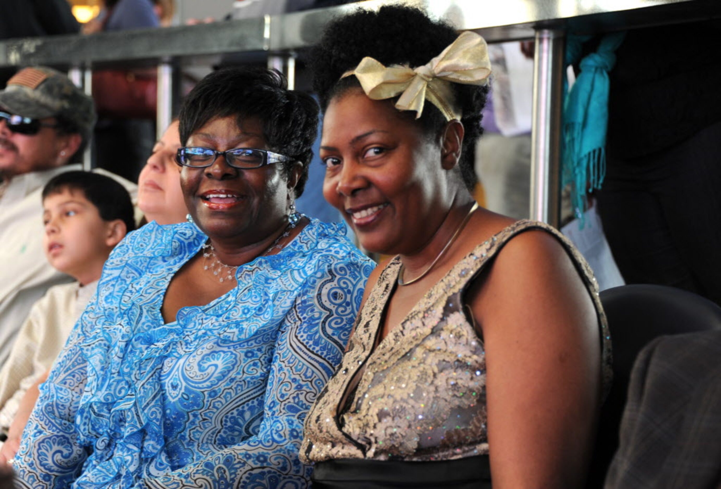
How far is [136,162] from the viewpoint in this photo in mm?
4438

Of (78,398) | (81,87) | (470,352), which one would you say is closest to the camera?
(470,352)

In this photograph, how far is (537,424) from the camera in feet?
3.94

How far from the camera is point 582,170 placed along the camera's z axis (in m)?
2.42

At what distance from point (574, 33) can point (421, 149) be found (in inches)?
45.0

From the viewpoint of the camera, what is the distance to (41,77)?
12.0ft

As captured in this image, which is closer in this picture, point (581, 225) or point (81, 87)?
point (581, 225)

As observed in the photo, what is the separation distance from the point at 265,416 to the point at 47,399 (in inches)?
25.2

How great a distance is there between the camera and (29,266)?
3.35 meters

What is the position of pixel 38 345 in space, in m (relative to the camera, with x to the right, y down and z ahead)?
(-1.07, 0.34, 2.93)

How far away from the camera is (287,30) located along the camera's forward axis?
3012 mm

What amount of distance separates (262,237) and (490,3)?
0.96 metres

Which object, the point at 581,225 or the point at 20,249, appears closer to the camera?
the point at 581,225

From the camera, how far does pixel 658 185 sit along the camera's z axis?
2430mm

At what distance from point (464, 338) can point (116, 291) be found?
1059 millimetres

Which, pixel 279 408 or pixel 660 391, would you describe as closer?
pixel 660 391

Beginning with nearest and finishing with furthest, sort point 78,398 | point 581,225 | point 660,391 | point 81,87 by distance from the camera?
1. point 660,391
2. point 78,398
3. point 581,225
4. point 81,87

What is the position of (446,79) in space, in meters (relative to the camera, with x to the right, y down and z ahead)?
(0.15, -0.28, 1.50)

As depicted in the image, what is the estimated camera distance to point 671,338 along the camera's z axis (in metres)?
0.83

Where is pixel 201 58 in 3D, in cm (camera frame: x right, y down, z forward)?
(-61, -71, 336)

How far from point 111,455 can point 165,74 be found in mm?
2020

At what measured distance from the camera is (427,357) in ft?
4.50

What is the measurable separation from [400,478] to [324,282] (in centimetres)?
55
